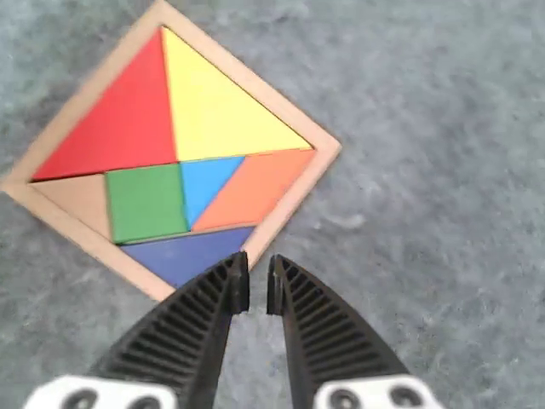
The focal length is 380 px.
[request] Treating the image as a 2D array with row 0 at the bottom, is the green square in a lower-numbered row than the red triangle at <125, 132>?
[reply] yes
[request] Using screen coordinates where y increases downward, is the dy needed to move a cursor from the yellow triangle at <218, 121> to the green square negative or positive?
[reply] positive
[request] Which side of the yellow triangle at <218, 121>, left or right in the image, would need padding to protect it from a sideways knock against the red triangle at <125, 132>?
[reply] left
[request] Which side of the red triangle at <125, 132>, right or left in the camera view, faces away from the yellow triangle at <218, 121>?
[reply] left
